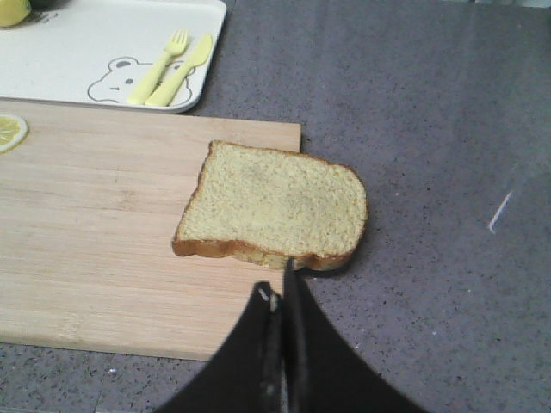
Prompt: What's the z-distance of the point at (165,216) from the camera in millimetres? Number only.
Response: 348

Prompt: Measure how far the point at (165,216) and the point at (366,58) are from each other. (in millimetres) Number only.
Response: 347

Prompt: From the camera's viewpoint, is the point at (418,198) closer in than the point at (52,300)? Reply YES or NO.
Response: NO

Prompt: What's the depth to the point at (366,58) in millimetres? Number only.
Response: 547

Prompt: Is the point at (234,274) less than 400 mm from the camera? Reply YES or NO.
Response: YES

